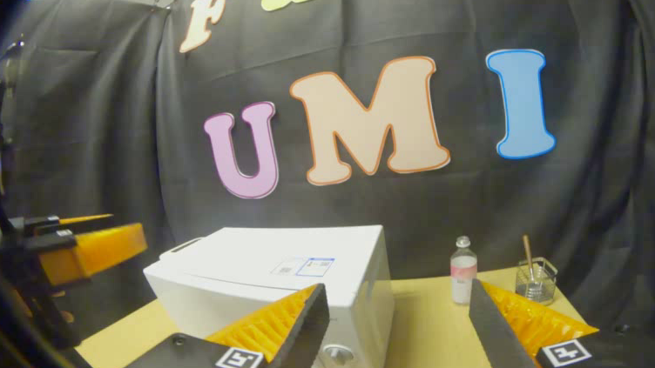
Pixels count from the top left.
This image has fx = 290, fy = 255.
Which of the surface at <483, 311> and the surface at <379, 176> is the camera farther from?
the surface at <379, 176>
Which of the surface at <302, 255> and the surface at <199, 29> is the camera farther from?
the surface at <199, 29>
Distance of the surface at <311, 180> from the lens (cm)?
77 centimeters
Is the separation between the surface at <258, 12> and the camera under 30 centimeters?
no
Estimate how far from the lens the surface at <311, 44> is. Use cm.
70 centimeters
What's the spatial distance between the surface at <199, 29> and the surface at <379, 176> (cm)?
94 centimeters
